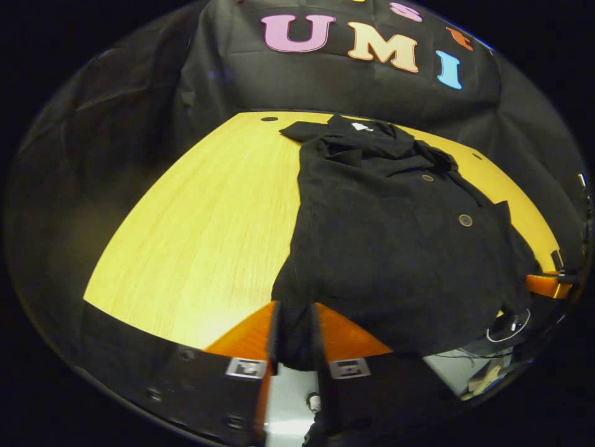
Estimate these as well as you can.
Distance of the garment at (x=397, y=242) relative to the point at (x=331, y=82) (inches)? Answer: 33.8 inches
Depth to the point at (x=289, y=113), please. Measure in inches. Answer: 22.8 inches
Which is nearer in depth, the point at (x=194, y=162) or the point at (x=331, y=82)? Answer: the point at (x=194, y=162)
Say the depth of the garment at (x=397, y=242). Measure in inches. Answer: 7.1 inches
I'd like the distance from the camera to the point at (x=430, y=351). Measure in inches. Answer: 3.8 inches
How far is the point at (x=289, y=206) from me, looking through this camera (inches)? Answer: 8.8 inches
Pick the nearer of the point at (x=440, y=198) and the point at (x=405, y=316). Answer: the point at (x=405, y=316)
